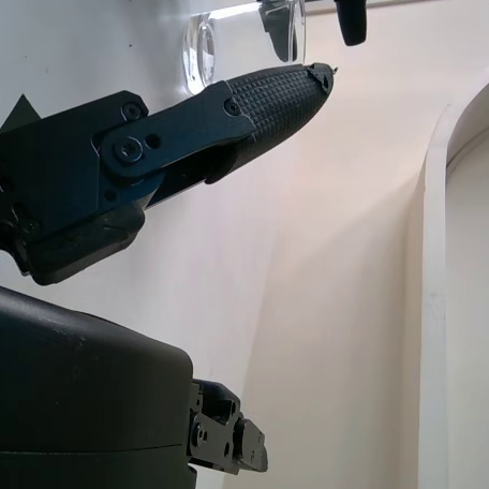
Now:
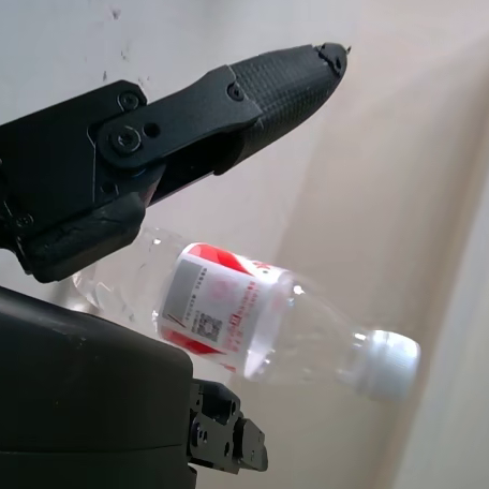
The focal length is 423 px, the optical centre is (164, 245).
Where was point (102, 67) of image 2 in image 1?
hidden
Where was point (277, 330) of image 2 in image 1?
out of view
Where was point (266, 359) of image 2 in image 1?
out of view
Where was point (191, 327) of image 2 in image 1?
out of view
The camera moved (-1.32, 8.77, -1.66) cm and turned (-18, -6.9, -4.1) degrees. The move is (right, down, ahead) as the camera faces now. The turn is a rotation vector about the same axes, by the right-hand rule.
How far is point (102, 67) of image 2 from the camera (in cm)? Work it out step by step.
In image 1: hidden, so can't triangulate
Depth ≈ 22.4 cm
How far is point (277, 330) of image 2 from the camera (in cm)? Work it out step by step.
In image 1: out of view, so can't triangulate
Depth ≈ 19.3 cm
